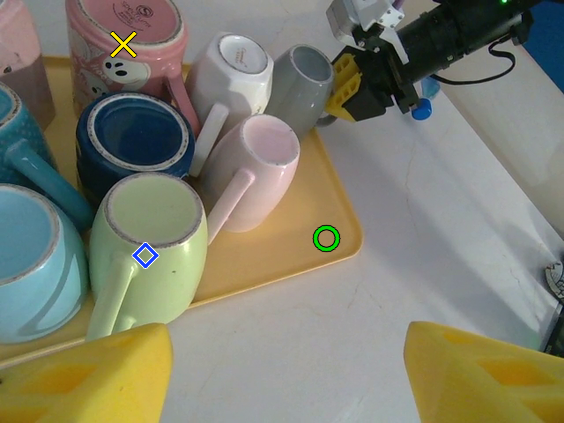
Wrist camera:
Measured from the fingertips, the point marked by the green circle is 0.302 m away.
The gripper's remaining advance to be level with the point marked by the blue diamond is 0.096 m.
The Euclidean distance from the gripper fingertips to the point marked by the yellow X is 0.241 m.
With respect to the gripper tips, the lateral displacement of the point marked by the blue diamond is 0.080 m left.
